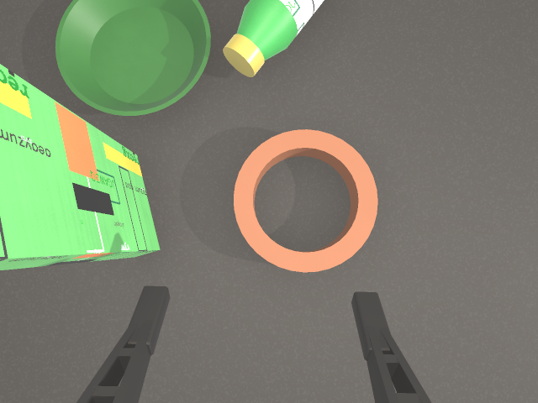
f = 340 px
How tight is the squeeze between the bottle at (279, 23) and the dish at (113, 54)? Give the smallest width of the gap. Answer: 1.0 centimetres
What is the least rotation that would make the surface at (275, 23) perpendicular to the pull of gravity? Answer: 36 deg
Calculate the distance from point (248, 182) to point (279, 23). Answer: 11.7 centimetres
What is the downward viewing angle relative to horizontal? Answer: 83 deg
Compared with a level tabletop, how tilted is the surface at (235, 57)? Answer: 90 deg
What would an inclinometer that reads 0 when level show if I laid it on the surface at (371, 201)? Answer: 0 deg
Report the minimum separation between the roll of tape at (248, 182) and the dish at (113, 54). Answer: 6.8 centimetres
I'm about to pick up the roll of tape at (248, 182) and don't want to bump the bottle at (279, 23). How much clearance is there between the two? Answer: 5.2 centimetres
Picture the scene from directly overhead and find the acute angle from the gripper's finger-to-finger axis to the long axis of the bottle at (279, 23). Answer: 55 deg
